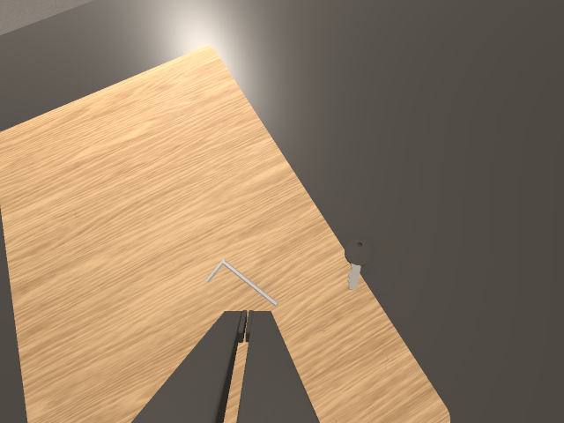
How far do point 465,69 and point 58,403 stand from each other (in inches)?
18.60

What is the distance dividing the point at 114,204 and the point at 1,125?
0.186 m

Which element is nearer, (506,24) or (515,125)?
(515,125)

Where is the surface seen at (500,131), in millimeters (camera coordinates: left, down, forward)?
(-209, -76, 266)

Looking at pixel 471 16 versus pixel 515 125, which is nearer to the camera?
pixel 515 125

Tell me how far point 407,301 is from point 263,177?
0.160 m

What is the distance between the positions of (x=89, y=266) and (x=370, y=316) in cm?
23.8

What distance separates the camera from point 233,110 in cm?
29.8

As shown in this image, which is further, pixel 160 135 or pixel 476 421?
pixel 160 135

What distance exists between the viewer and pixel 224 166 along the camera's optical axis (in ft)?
0.890

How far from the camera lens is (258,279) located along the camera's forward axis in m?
0.228

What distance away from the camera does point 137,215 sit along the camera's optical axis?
0.257 metres

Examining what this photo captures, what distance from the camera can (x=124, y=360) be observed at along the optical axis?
0.211 metres

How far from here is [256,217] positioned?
0.249m

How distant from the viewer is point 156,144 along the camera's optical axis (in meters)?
0.287

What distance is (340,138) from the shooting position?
27.6 cm

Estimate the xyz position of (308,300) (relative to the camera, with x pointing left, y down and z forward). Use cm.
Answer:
(-2.1, 6.9, 21.9)
